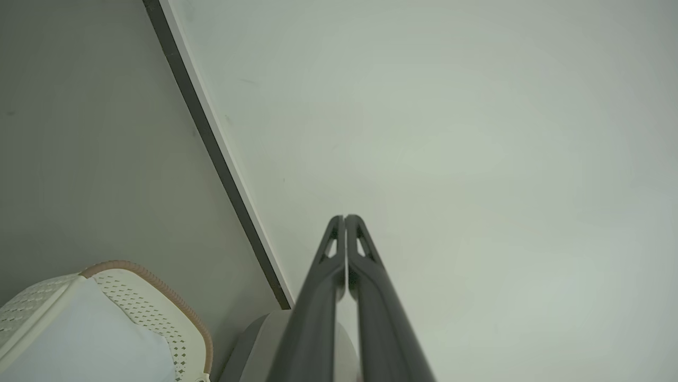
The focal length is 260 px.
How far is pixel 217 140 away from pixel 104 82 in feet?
0.901

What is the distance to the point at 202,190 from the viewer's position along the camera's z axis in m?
0.708

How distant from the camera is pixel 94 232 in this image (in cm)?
43.1

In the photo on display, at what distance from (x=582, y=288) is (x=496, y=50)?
846 mm

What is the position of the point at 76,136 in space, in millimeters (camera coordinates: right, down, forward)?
(-455, -115, 419)

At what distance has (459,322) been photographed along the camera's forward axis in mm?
980

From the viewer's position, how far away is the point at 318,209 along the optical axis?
808 mm

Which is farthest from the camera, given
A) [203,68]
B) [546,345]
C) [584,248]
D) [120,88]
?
[546,345]

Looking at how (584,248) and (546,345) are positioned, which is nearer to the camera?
(584,248)

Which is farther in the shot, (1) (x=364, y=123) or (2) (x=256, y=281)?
(2) (x=256, y=281)

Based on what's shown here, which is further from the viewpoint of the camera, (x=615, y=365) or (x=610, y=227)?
(x=615, y=365)

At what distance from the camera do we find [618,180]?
656mm

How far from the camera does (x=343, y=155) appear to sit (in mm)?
713

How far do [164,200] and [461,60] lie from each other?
2.469ft

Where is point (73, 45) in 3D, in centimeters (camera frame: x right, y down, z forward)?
(-47.4, -27.9, 42.3)

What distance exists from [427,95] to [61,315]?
0.774 m

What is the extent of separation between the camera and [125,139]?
0.509 meters

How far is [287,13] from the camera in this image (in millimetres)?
567

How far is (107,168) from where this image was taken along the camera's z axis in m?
0.468

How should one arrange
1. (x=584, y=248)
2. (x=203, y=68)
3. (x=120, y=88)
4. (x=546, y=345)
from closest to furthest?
(x=120, y=88) < (x=203, y=68) < (x=584, y=248) < (x=546, y=345)

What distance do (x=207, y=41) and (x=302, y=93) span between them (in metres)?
0.259

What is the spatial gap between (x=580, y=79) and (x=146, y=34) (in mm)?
1014

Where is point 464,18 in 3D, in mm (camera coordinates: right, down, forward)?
(269, -396, 539)
